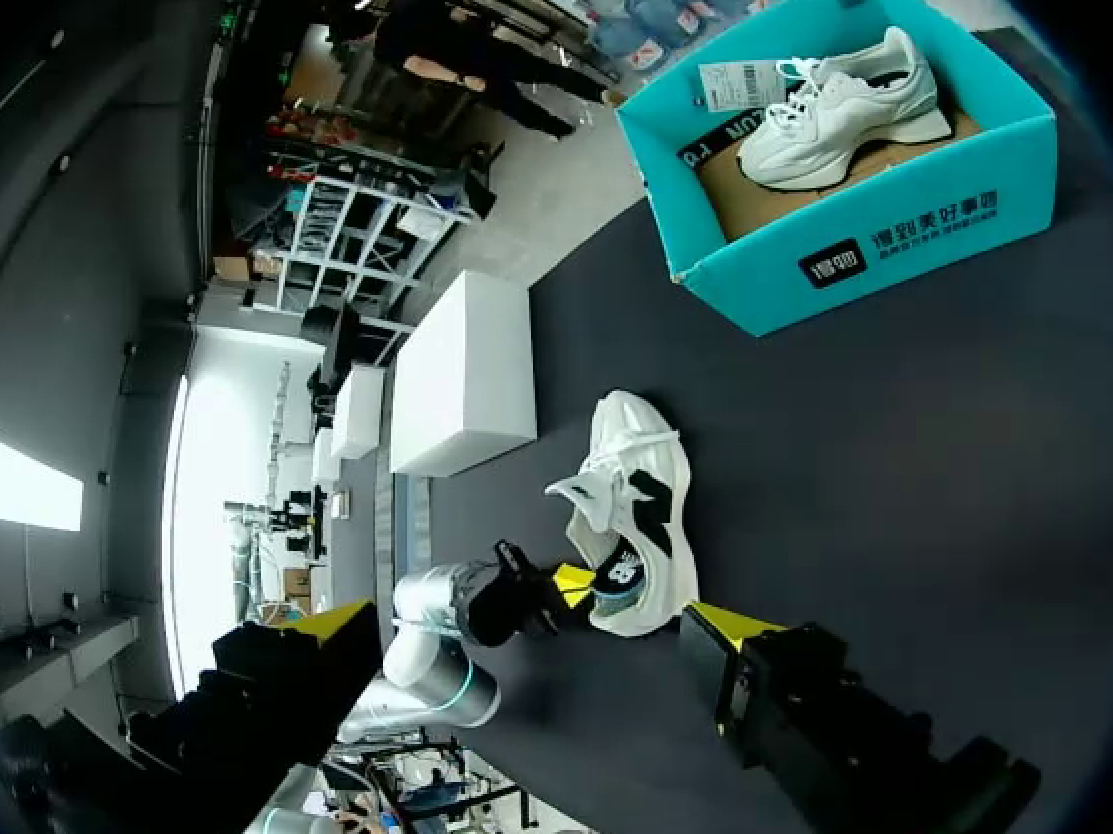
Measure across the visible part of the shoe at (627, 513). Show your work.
Actual size ≈ 14.0 cm
Opposite edges: (569, 534), (687, 492)
Apparent size = √((687 − 569)² + (534 − 492)²) = 125 px
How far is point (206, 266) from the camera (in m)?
3.45
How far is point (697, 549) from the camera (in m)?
0.43
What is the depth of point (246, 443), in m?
3.81
